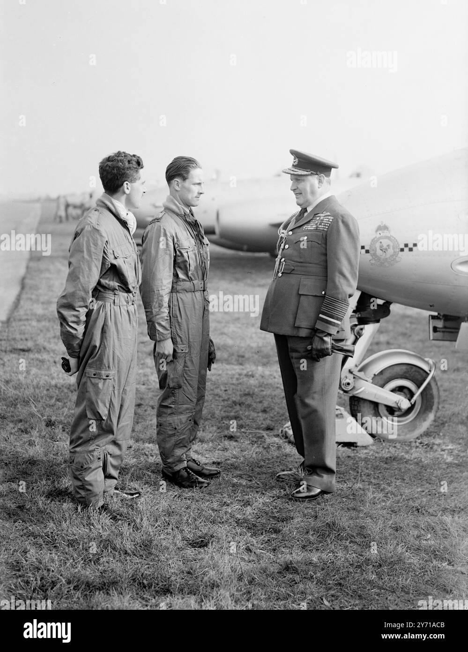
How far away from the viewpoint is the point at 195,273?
3.47 meters

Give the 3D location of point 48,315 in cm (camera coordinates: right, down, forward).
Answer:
(-265, -15, 865)

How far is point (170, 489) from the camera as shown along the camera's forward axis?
11.6 feet

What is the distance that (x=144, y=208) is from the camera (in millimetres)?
12336

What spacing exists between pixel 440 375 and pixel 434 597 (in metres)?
4.38

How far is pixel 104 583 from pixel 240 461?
1.61 meters

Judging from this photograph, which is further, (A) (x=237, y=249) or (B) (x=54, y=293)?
(A) (x=237, y=249)

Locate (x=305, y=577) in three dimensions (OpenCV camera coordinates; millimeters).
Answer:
(318, 1114, 2684)

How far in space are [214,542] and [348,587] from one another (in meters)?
0.68

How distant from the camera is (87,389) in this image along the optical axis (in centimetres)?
296

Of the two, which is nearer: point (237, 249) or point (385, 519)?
point (385, 519)

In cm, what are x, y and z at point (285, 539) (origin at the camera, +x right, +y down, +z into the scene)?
(25, 106, 301)

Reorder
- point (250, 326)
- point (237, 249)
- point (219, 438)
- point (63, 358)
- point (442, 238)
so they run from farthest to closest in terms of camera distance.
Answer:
point (237, 249), point (250, 326), point (219, 438), point (442, 238), point (63, 358)

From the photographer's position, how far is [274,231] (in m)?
11.3

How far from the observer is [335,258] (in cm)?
319

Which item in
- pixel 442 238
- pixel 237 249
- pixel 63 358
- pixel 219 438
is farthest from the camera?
pixel 237 249

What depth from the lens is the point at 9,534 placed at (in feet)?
9.71

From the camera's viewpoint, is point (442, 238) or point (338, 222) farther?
point (442, 238)

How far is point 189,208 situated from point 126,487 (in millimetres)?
1650

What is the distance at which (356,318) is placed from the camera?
4184 mm

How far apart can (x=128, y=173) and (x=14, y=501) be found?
187 centimetres

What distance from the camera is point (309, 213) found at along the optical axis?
339 cm

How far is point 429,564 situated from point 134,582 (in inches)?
53.4
